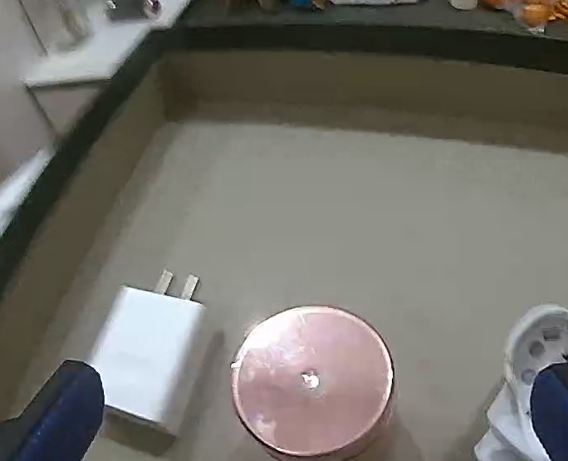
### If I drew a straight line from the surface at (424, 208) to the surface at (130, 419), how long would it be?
about 15.7 centimetres

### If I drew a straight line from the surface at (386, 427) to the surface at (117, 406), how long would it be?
about 9.8 centimetres

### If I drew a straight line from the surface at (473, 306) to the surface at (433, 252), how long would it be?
about 3.1 centimetres

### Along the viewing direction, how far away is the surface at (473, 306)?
about 19.7 centimetres

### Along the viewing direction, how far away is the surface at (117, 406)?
about 17.5 centimetres

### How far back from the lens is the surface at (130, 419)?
about 17.7 centimetres

